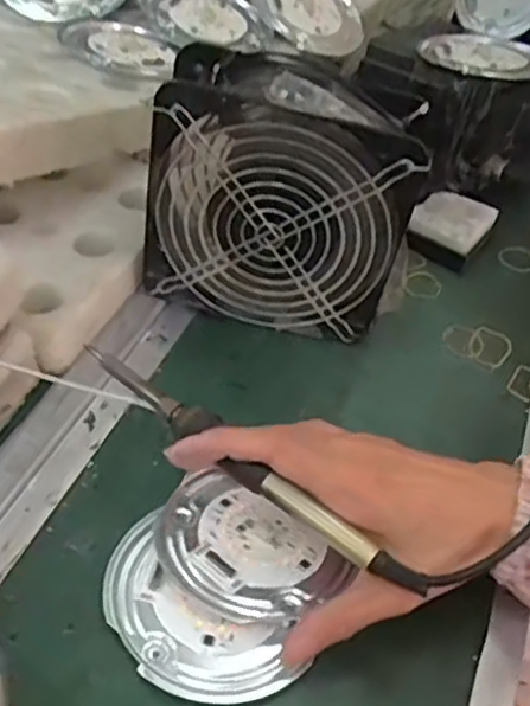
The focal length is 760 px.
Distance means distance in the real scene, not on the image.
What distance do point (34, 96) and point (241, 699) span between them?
0.373m

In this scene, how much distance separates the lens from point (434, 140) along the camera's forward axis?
0.661 metres

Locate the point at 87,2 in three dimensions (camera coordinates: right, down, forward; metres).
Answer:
(-0.146, -0.287, 0.649)

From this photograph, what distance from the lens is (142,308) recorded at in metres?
0.501

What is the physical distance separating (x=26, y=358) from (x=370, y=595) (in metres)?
0.229

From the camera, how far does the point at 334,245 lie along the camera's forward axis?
45.2cm

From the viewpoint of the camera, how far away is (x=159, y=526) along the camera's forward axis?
1.238 feet

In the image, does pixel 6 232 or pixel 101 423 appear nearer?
pixel 101 423

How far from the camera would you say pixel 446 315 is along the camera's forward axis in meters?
0.536

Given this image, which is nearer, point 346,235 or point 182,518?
point 182,518

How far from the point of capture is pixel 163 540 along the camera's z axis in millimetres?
371

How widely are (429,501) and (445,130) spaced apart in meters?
0.397

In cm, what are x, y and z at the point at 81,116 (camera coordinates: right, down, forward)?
(-11.3, -14.5, 48.2)

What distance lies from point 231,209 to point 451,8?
0.627 metres

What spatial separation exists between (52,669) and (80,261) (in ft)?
0.834

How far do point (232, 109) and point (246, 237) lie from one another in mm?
77

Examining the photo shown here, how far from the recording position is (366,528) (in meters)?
0.339

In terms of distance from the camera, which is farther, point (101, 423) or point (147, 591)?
point (101, 423)

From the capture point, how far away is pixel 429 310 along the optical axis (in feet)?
1.753

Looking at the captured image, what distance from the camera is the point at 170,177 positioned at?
444mm

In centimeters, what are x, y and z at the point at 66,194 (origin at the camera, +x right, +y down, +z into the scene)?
(-13.8, -11.0, 54.2)

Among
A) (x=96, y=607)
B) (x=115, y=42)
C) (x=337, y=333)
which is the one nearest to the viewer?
(x=96, y=607)

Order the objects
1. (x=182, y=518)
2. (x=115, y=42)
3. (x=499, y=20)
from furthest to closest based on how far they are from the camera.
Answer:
(x=499, y=20) → (x=115, y=42) → (x=182, y=518)
